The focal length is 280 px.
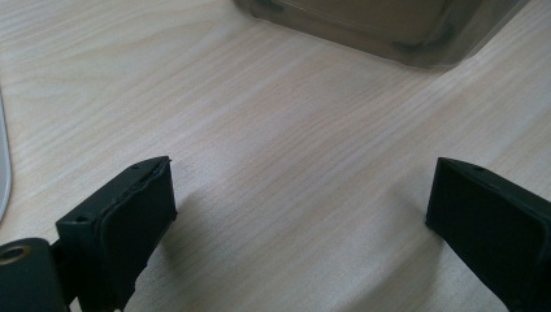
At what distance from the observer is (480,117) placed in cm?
12.0

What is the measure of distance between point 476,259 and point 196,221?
0.085m

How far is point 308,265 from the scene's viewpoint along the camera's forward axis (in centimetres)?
9.4

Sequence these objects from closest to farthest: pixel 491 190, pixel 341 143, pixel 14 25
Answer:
pixel 491 190 < pixel 341 143 < pixel 14 25

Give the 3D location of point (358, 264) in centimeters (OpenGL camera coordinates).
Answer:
(2.8, -3.6, -9.4)

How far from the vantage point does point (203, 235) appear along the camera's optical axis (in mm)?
98

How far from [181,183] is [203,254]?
1.08 inches

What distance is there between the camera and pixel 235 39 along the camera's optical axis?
13.9 cm

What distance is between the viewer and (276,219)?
0.101 m

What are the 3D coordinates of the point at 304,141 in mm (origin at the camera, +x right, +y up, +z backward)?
(12, 6, -114)

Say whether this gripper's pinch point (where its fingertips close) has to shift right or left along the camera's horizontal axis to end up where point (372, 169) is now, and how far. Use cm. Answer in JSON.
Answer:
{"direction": "right", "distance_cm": 2.8}

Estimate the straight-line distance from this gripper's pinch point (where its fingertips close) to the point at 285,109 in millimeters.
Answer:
29

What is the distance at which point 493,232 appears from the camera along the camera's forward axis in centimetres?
6.8

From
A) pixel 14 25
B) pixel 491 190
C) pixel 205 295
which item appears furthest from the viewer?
pixel 14 25

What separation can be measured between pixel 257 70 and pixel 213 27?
3.7 cm

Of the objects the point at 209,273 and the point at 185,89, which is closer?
the point at 209,273

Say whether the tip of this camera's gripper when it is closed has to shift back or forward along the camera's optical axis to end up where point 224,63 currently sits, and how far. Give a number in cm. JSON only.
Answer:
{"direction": "forward", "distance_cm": 1.9}

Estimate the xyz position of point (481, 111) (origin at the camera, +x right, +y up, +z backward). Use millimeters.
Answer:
(89, 19, -121)

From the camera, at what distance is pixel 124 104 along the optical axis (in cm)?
12.2

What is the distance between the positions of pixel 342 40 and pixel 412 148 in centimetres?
6.3

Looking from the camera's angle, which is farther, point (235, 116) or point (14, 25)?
point (14, 25)

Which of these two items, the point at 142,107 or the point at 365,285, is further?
the point at 142,107

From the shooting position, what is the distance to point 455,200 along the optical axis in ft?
0.257

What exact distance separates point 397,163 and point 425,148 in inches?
0.56

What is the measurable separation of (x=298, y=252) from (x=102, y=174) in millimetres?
80

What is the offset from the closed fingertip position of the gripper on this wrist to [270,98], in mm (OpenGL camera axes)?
(-12, 33, -10)

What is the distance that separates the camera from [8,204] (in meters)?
0.103
